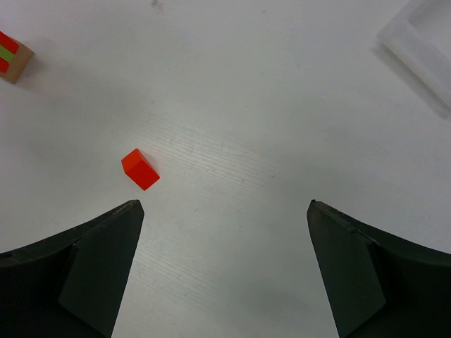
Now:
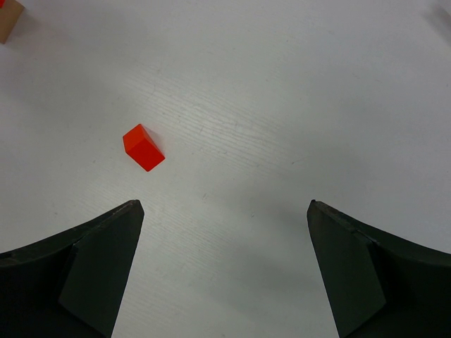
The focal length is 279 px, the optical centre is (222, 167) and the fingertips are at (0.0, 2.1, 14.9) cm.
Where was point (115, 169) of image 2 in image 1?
[115, 189]
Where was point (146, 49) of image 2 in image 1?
[142, 84]
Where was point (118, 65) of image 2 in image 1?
[117, 98]
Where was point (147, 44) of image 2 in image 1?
[142, 80]
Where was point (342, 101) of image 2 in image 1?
[313, 121]
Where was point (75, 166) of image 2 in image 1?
[77, 188]
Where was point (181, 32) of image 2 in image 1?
[171, 70]
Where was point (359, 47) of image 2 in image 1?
[323, 77]
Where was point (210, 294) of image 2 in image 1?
[205, 303]
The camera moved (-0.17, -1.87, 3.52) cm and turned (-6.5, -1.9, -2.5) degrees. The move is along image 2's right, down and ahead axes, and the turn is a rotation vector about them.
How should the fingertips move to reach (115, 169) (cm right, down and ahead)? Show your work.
In image 1: (115, 189)
Lens distortion: small
With the camera's turn undone = (115, 189) rotated by (6.5, 1.9, 2.5) degrees = (125, 153)
Disparity in y = 153 - 169 = -16 px
Pixels from centre = 153 - 167 = -14 px
Depth = (focal length * move down - pixels from centre * move ahead) / disparity = (279 * (-1.87) - (-14) * 3.52) / (-16) = (-521.73 - (-49.28)) / (-16) = -472.45 / (-16) = 29.5 cm
Right of the camera = (x - centre x) * depth / focal length = (115 - 222) * 29.5 / 279 = -11.3 cm
Down from the camera = (y - centre y) * depth / focal length = (169 - 167) * 29.5 / 279 = 0.2 cm
From the fingertips = (right, down, depth) - fingertips = (-11.3, 0.2, 29.5) - (0.0, 2.1, 14.9) = (-11.3, -1.9, 14.6) cm
Is that point where the fingertips would close? no
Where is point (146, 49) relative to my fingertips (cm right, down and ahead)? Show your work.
In image 1: (142, 84)
Lens distortion: small
With the camera's turn undone = (142, 84) rotated by (6.5, 1.9, 2.5) degrees = (153, 46)
Disparity in x = 153 - 146 = 7 px, too small to triangulate
Depth by eye ≈ 30.2 cm
Right of the camera = (x - centre x) * depth / focal length = (146 - 222) * 30.2 / 279 = -8.2 cm
Down from the camera = (y - centre y) * depth / focal length = (49 - 167) * 30.2 / 279 = -12.8 cm
From the fingertips = (right, down, depth) - fingertips = (-8.2, -12.8, 30.2) - (0.0, 2.1, 14.9) = (-8.2, -14.9, 15.3) cm
Is that point where the fingertips would close? no
